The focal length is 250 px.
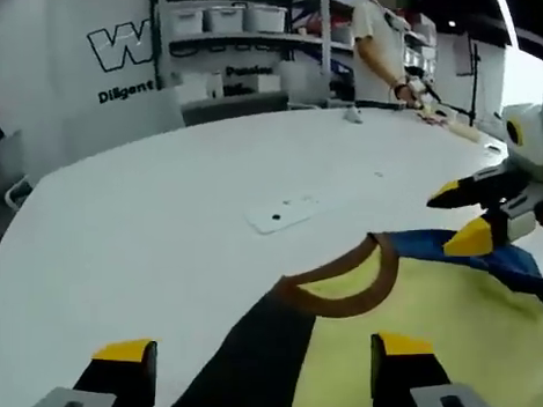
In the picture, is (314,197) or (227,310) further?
(314,197)

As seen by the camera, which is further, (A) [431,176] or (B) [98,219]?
(A) [431,176]

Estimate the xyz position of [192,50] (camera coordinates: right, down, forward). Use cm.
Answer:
(-72.8, -153.3, 198.4)

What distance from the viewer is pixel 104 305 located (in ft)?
0.585

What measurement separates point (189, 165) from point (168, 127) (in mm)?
485

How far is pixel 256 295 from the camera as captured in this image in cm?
20.0

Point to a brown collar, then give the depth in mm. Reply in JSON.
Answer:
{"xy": [340, 294], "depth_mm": 193}

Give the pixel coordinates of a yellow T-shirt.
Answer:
(468,311)

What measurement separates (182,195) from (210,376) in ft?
0.898

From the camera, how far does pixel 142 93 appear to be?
74.95 inches

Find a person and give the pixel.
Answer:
(375, 34)

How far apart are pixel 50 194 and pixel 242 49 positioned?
2.487 m

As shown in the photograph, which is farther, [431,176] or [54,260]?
[431,176]

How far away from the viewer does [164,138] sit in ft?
2.191

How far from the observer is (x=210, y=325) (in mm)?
172

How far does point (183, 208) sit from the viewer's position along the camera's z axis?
32.2 centimetres

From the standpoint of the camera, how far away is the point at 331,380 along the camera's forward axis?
0.424 ft

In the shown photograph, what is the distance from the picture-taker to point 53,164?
5.108 ft

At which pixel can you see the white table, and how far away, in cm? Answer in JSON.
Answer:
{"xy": [156, 242], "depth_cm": 26.1}

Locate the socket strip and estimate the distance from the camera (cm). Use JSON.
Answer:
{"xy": [281, 214], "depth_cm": 30.6}

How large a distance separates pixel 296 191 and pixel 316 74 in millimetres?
2095

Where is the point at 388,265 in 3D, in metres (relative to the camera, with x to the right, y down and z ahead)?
(0.118, 0.059, 0.221)
